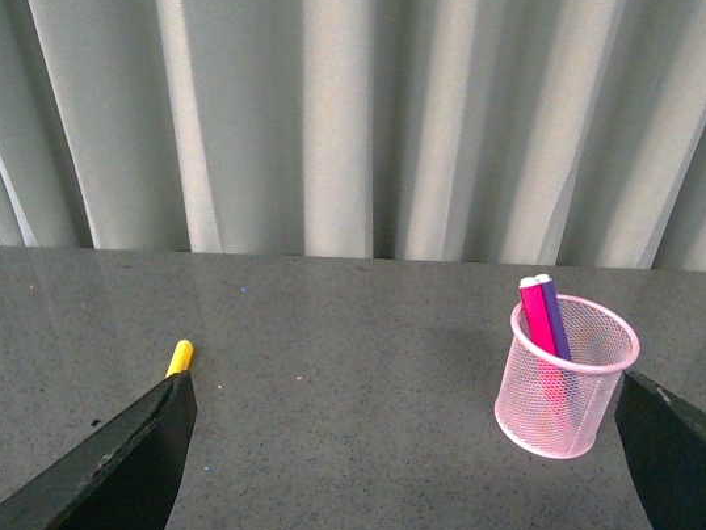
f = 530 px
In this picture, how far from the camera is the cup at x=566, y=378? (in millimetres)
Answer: 357 millimetres from the camera.
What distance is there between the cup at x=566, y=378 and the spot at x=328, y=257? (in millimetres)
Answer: That's roughly 376 millimetres.
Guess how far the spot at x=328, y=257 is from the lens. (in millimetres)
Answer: I'd say 677 millimetres.
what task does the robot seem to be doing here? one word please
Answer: tidying
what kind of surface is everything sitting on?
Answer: a dark grey, speckled flat surface
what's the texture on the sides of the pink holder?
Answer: fine mesh with tiny holes
